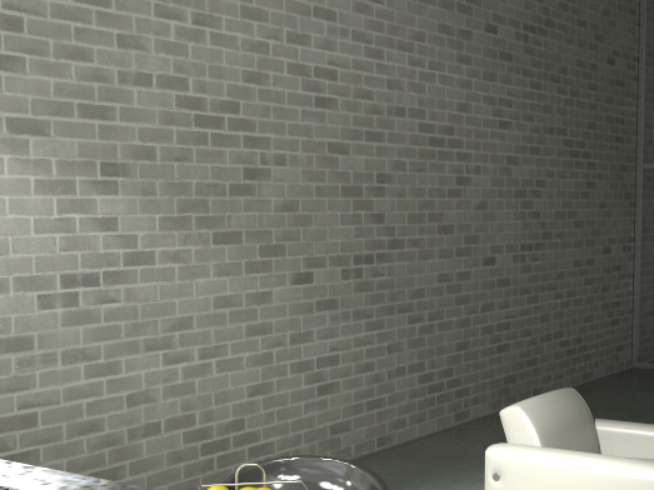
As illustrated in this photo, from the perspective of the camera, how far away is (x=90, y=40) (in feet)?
17.2

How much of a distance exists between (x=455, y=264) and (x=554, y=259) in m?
1.76

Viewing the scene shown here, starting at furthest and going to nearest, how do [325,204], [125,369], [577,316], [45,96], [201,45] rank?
[577,316] → [325,204] → [201,45] → [125,369] → [45,96]

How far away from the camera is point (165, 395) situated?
18.5 ft

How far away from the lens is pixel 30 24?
16.2 feet

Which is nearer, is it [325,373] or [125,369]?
[125,369]

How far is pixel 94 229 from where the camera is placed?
5.25 meters

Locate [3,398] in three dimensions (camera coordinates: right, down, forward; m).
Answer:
(-1.43, 0.67, 4.80)

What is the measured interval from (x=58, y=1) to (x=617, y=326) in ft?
24.0

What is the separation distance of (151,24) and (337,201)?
183 cm

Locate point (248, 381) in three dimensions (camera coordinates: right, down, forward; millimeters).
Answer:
(-444, 772, 6202)

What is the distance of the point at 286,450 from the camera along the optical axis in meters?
6.51

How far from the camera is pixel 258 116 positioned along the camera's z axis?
20.5 feet

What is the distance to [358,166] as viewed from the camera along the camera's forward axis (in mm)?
7097

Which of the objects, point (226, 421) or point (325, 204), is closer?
point (226, 421)

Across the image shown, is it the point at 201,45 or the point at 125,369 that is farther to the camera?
the point at 201,45

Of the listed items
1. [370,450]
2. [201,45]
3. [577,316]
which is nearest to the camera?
[201,45]

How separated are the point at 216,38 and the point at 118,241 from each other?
4.28 feet

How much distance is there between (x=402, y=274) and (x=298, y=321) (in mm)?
1210

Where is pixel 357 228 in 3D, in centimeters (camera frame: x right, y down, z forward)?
(19, -10, 709)

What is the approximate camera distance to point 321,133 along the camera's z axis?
6.77m

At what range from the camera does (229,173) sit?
606 centimetres

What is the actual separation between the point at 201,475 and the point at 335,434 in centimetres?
127
